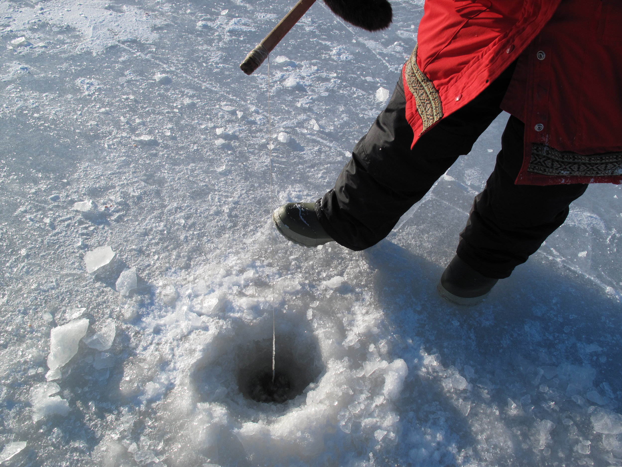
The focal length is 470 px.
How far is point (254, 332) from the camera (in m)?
1.075
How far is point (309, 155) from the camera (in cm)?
152.8
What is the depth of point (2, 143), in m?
1.410
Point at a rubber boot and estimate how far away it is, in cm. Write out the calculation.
Pixel: (464, 284)
Opposite edges: (440, 278), (489, 291)
Span in pixels = √((489 − 440)² + (291 − 278)²) = 51 px
Real span ≈ 12.1 cm
Depth = focal length × real span ÷ span in pixels = 470 × 12.1 ÷ 51 = 111.5 cm
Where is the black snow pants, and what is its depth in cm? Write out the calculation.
Pixel: (423, 164)
Opposite edges: (341, 172), (578, 196)
Span in pixels = √((578 − 341)² + (196 − 172)²) = 238 px
Real span ≈ 50.6 cm
Depth = focal length × real span ÷ span in pixels = 470 × 50.6 ÷ 238 = 99.9 cm
